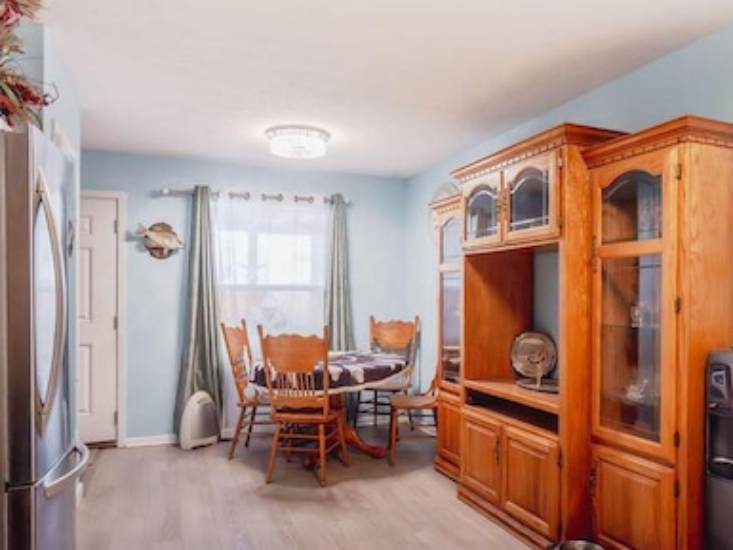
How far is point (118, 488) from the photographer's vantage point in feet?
12.4

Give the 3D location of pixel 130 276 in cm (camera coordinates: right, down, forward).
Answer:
(-199, 2, 495)

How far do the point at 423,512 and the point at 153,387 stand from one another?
9.11 feet

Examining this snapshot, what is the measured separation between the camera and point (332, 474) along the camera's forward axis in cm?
396

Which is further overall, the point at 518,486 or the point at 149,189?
the point at 149,189

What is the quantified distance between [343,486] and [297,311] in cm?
202

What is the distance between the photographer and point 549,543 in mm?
2637

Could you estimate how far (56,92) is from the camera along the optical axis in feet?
9.11

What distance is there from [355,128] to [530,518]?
9.06ft

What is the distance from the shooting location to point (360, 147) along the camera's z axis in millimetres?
4574

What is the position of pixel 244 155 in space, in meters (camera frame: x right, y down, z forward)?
(-1.03, -1.02, 4.97)

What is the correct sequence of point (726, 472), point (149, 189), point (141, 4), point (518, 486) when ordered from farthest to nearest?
point (149, 189)
point (518, 486)
point (141, 4)
point (726, 472)

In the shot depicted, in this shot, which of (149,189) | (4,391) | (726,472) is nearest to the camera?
(4,391)

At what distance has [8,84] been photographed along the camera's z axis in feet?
6.42

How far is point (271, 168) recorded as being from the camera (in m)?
5.38

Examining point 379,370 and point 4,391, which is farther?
point 379,370

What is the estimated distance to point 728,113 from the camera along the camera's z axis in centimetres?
239

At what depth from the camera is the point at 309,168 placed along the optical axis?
5.41 meters

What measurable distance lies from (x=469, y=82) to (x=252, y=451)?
325cm

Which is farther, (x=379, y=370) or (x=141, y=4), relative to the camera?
(x=379, y=370)

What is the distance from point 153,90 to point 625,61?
261cm

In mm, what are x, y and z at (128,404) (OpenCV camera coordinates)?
(-1998, 1103, 4900)

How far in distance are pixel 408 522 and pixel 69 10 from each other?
2.96 m
